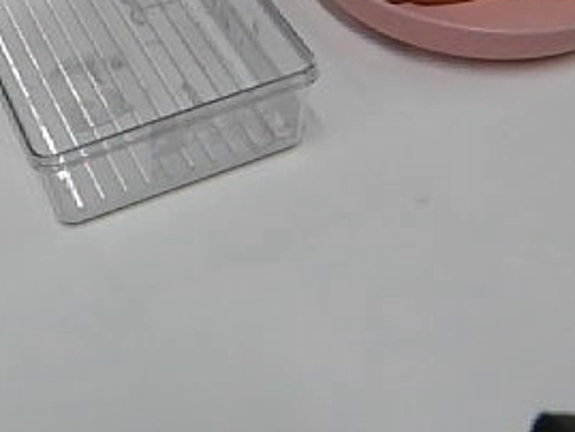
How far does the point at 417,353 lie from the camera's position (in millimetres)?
425

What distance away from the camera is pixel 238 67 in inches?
21.06

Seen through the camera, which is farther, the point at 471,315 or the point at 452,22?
the point at 452,22

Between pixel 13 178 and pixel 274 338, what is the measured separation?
5.92 inches

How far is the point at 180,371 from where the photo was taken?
41.8cm

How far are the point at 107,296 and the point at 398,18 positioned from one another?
20.2 centimetres

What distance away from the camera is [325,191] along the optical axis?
482 mm

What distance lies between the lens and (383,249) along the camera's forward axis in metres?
0.46

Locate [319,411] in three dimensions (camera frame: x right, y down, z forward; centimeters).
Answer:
(1.2, 7.5, 40.7)

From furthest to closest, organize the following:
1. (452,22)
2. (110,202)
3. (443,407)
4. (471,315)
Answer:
(452,22) → (110,202) → (471,315) → (443,407)

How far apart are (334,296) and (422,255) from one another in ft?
0.14

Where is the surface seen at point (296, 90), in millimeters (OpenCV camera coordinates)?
(4, -55, 468)

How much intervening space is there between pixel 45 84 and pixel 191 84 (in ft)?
0.24

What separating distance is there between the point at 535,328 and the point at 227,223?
0.453ft

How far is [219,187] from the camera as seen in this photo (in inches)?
19.03

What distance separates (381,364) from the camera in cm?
42.1

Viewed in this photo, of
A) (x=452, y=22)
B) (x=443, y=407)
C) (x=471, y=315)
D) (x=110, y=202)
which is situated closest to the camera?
(x=443, y=407)

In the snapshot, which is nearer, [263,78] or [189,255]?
[189,255]

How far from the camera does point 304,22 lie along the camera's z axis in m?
0.56

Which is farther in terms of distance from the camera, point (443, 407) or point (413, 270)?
point (413, 270)

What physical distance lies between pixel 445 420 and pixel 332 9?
25.1 cm

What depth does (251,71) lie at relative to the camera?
0.53 metres

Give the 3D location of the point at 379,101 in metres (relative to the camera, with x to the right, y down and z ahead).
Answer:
(0.045, -0.056, 0.521)
